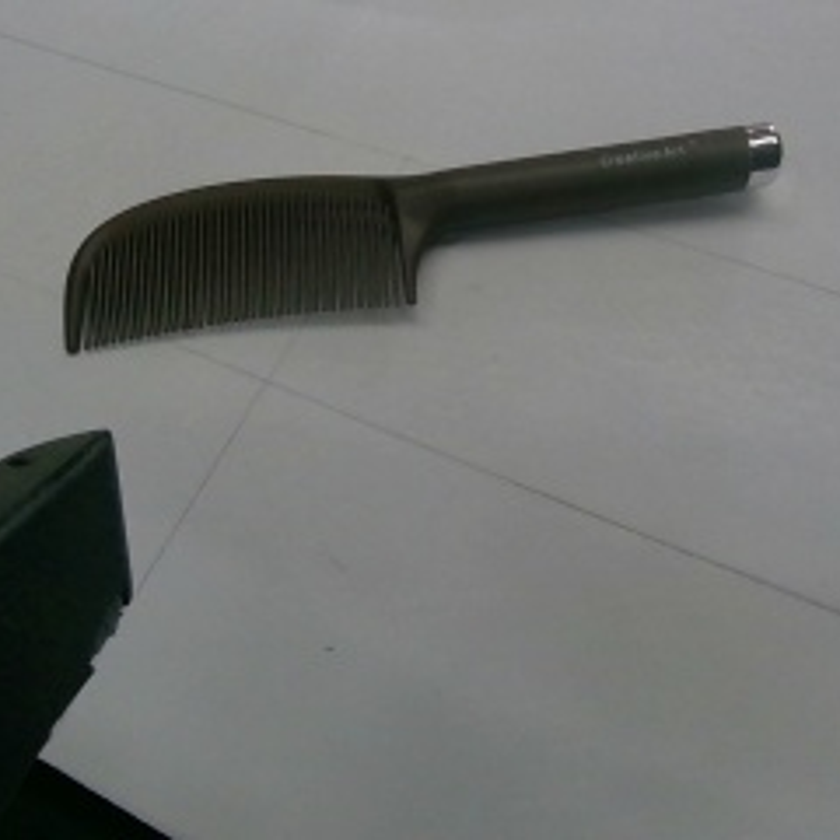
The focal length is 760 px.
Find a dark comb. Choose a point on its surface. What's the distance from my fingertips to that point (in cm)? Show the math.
Where the fingertips would meet: pixel (486, 463), depth ≈ 11.2 cm
Dark comb: pixel (264, 264), depth ≈ 23.2 cm
Ahead = object depth − fingertip depth = 23.2 − 11.2 = 12.0 cm
Right of the fingertips ≈ -5.8 cm
Down from the fingertips ≈ -5.4 cm
Total distance = √(ahead² + right² + down²) = √(12.0² + (-5.8)² + (-5.4)²) = 14.4 cm
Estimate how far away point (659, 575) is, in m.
0.19
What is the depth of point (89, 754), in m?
0.18
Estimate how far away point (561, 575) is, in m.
0.19
